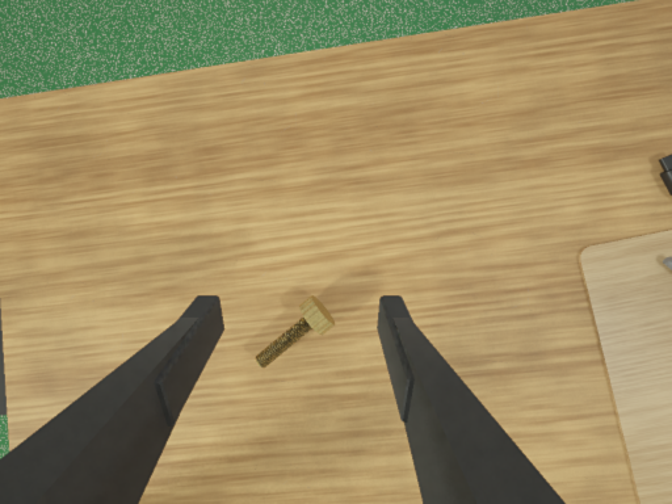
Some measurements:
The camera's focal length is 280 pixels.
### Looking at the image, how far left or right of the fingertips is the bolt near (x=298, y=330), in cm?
1.1 cm to the left or so.

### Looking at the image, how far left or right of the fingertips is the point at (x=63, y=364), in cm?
21.4 cm to the left or so.

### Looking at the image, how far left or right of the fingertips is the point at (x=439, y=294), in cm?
9.9 cm to the right or so.

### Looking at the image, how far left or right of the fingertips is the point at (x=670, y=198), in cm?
27.7 cm to the right or so.

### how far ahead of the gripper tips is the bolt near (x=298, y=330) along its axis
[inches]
Roughly 2.9 in.

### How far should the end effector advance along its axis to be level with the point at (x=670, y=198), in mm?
111 mm or so.

